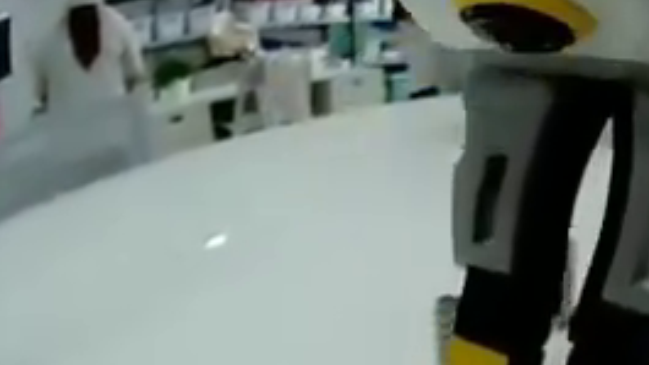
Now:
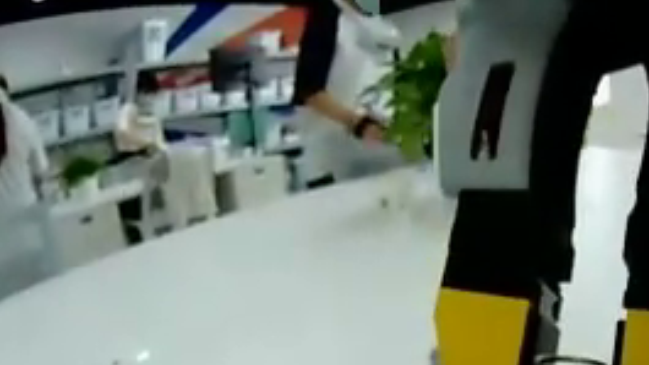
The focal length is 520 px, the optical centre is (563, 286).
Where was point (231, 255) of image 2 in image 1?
[331, 152]
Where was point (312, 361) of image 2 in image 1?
[416, 250]
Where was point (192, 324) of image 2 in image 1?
[289, 210]
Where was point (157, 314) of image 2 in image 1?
[252, 200]
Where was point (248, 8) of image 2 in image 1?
out of view
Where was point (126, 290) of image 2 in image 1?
[218, 178]
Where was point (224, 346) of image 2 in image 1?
[322, 231]
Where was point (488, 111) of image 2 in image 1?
moved
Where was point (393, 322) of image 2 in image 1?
hidden
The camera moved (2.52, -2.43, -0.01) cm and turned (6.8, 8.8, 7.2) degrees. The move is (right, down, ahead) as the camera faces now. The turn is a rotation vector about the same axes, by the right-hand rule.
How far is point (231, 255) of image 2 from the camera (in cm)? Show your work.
In image 1: (331, 152)
Lens distortion: too large to triangulate
Estimated depth ≈ 72.3 cm
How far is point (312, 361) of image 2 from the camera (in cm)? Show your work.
In image 1: (416, 250)
Lens distortion: too large to triangulate
Estimated depth ≈ 39.4 cm
